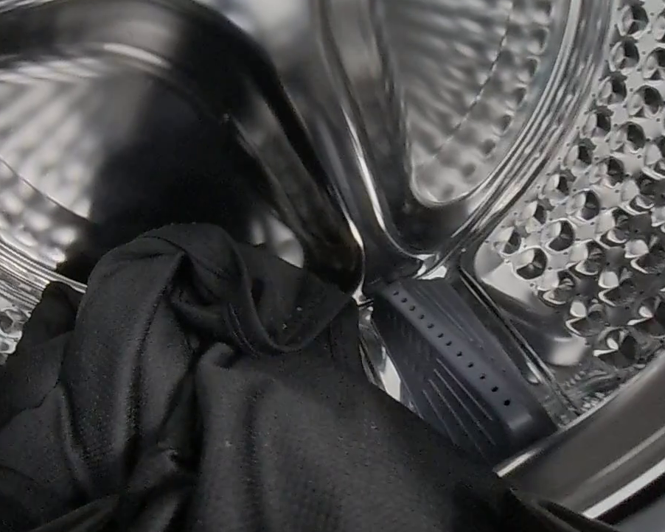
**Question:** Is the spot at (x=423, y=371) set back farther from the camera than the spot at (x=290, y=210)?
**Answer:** No

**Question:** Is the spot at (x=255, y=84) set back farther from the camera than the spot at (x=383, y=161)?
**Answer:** No

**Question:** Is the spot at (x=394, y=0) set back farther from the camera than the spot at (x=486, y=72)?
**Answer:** No

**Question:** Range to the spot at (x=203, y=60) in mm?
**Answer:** 181 mm

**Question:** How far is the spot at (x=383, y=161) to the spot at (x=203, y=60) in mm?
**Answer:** 126 mm

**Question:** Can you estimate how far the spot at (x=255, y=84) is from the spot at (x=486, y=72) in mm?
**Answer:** 166 mm

